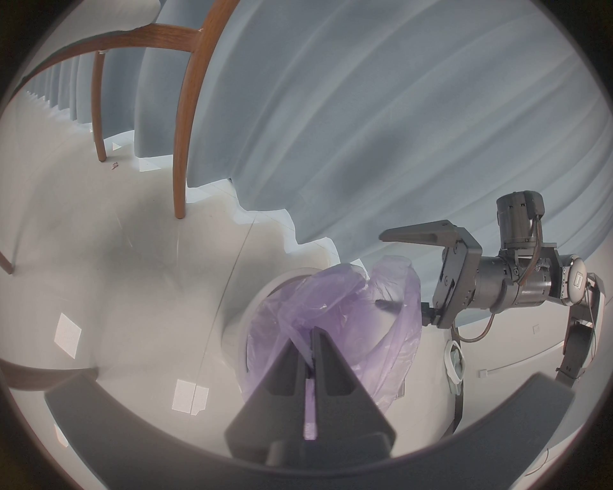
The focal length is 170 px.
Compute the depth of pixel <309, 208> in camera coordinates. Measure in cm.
Depth: 49 cm.
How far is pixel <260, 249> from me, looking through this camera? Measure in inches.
Approximately 19 in.
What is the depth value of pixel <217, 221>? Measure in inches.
Close to 17 in.
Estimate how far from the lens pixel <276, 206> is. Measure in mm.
Close to 511 mm.
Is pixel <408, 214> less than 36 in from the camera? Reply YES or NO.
YES.
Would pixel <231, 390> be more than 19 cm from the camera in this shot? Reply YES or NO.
YES.
